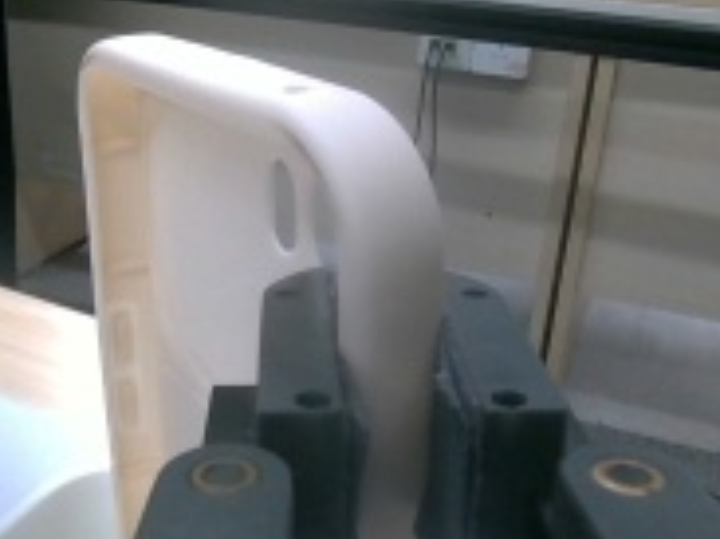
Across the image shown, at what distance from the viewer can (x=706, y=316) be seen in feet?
4.477

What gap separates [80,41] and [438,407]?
5.398 ft

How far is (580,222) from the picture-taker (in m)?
1.372

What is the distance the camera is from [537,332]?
1.478 meters

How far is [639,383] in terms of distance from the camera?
1531 mm

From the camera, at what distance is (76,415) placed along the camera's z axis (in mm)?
360

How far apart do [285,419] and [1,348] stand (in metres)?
0.385

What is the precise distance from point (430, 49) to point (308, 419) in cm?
130.7

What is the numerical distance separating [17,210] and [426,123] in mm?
686

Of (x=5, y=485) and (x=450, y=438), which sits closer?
(x=450, y=438)

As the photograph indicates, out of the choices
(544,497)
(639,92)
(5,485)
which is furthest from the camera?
(639,92)

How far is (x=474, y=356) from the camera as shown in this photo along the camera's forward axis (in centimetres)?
8.8

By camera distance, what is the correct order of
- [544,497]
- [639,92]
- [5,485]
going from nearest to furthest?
[544,497] → [5,485] → [639,92]

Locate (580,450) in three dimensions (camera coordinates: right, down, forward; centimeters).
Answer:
(1.9, 1.6, 7.8)

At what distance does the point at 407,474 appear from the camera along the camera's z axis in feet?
0.305

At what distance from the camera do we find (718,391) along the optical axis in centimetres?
148.6

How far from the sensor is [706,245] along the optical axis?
51.81 inches

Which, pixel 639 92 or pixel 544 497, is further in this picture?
pixel 639 92

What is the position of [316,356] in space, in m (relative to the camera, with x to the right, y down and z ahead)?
(-0.005, 0.009, 0.089)

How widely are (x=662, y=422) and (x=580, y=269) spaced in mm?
348

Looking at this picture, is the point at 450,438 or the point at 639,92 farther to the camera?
the point at 639,92

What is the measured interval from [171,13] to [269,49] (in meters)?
0.199

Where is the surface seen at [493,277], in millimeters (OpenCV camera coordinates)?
(223, 14, 1470)
